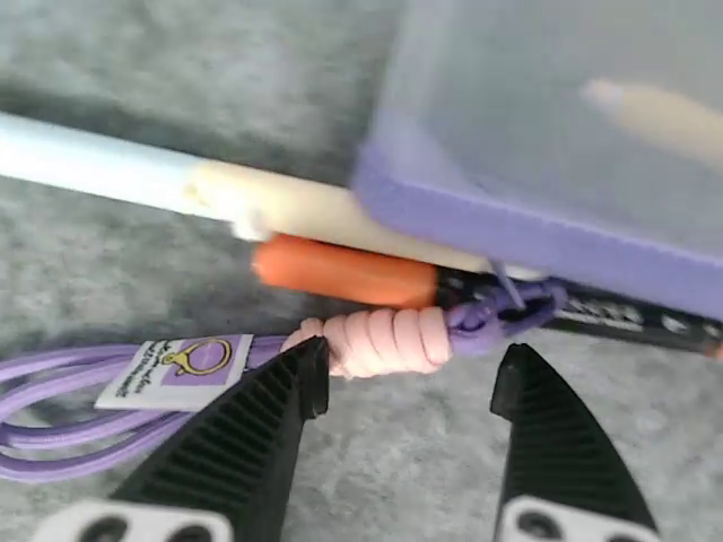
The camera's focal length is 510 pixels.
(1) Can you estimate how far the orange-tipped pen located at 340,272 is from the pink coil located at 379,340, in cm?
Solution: roughly 1.9 cm
